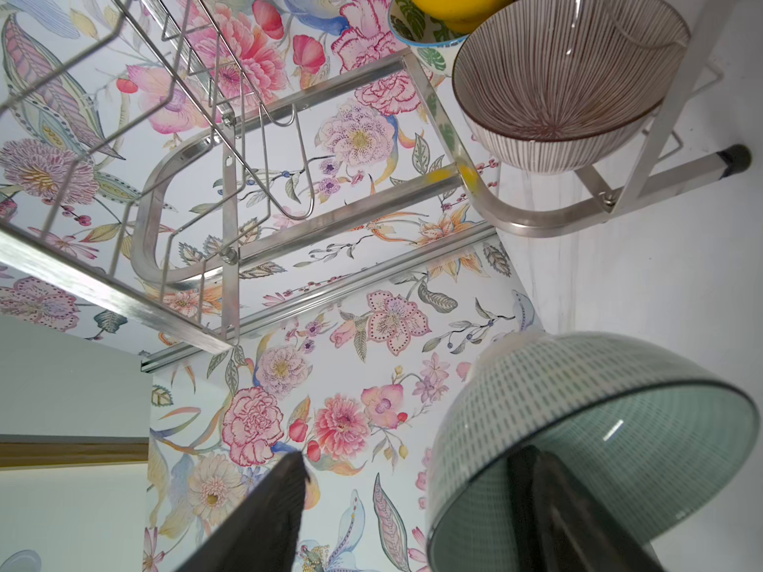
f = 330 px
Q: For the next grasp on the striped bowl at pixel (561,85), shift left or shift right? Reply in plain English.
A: Right, no doubt.
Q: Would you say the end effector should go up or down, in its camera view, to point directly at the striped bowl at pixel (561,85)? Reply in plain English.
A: Up, as the camera sees it.
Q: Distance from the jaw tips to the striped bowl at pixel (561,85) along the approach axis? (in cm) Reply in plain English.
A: Roughly 18.0 centimetres.
